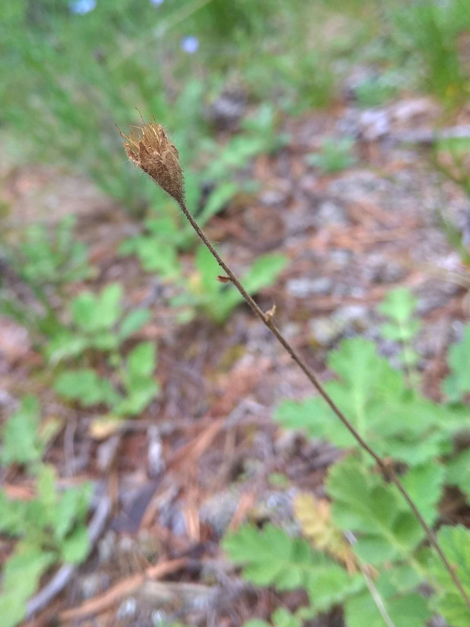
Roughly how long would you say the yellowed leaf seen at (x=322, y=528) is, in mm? I'd put the yellowed leaf seen at (x=322, y=528) at 31 millimetres.
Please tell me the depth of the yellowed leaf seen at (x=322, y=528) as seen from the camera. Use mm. I'd estimate 176 millimetres.
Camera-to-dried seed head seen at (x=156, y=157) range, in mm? I'd estimate 107 millimetres.
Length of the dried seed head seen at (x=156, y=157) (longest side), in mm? Roughly 18 millimetres at its longest.
